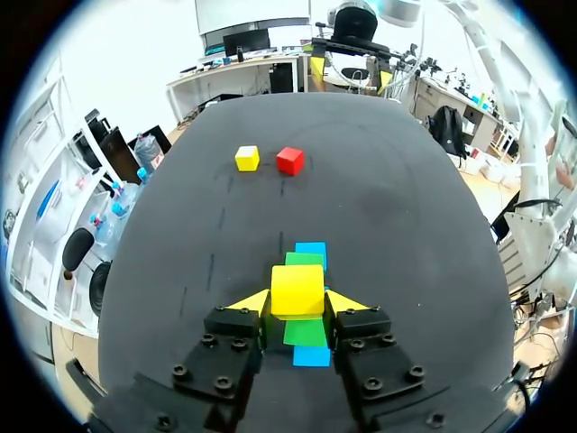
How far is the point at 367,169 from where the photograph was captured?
29.7 centimetres

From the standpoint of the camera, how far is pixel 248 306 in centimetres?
8.7

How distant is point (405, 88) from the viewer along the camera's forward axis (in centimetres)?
155.8

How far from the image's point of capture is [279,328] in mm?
168

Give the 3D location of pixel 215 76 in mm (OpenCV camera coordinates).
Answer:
(-1294, -2289, 2161)

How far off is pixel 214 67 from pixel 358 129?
2397 mm

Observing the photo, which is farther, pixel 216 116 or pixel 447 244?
pixel 216 116

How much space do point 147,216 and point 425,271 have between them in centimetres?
43.5

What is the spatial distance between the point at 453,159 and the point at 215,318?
2.036 metres

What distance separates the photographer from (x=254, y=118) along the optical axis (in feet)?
1.380

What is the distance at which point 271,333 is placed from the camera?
0.544ft

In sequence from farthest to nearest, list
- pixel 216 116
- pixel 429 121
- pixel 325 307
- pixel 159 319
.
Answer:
pixel 429 121
pixel 216 116
pixel 159 319
pixel 325 307

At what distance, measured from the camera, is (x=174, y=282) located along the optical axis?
0.194 metres

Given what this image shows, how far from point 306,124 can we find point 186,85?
9.863 ft

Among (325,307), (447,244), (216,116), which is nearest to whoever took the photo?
(325,307)

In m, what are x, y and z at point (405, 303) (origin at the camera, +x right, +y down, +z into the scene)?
(0.121, 0.093, 0.173)

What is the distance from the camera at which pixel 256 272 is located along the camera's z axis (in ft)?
0.670

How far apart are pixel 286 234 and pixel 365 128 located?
0.319 metres

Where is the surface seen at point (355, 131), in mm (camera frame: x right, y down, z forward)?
(127, -195, 369)

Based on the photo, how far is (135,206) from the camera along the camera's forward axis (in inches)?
10.78

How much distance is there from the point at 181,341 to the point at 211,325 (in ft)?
0.515

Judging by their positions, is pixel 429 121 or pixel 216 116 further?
pixel 429 121

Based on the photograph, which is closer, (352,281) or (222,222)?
(352,281)
